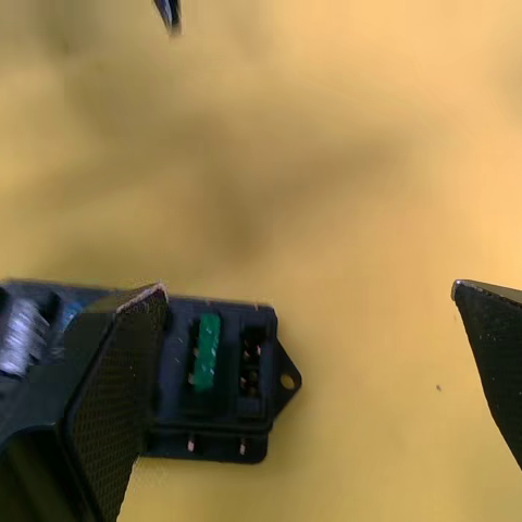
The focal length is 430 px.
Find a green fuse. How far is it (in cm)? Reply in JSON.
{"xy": [209, 331], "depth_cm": 12.4}
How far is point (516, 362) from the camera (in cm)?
7.9
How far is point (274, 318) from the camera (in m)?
0.13
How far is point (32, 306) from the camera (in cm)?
11.8
